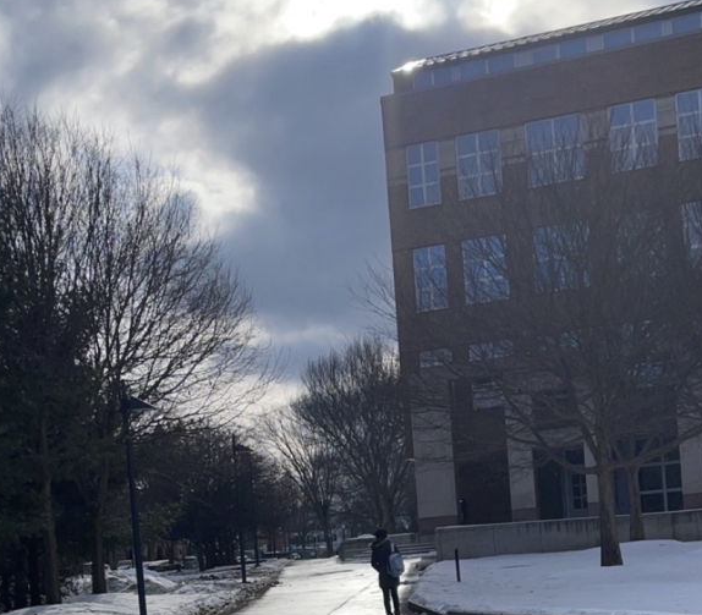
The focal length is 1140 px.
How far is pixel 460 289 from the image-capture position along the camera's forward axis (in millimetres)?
25851

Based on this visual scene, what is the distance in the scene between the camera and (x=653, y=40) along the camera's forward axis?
49799 mm

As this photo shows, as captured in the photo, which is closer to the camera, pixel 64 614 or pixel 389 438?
pixel 64 614

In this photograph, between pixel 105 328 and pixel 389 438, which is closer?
pixel 105 328

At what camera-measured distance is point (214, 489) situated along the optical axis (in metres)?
58.8

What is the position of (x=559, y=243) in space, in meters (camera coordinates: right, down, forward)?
(4.28, -1.30, 23.60)

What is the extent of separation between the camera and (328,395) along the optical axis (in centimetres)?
6354

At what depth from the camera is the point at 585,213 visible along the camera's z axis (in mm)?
23598

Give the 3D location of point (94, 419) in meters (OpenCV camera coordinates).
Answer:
(-6.32, 2.78, 28.11)

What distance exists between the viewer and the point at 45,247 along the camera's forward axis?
26.1m

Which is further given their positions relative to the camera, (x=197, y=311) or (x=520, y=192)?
(x=197, y=311)

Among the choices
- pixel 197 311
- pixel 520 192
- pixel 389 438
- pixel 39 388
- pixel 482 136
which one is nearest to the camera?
pixel 39 388

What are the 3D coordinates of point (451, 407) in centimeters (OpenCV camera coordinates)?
(236, 235, 2686)

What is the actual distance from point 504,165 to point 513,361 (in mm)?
4653

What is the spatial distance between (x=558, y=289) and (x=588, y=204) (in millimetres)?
1850

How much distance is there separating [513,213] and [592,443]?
5341mm

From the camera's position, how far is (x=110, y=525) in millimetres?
32204

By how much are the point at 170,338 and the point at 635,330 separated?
458 inches

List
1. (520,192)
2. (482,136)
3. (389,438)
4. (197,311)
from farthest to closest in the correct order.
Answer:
(389,438) → (482,136) → (197,311) → (520,192)

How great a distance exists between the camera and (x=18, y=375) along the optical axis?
67.7 ft

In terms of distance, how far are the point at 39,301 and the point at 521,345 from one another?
10.8m

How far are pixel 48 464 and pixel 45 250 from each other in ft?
16.7

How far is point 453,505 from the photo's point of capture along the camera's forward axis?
174 ft
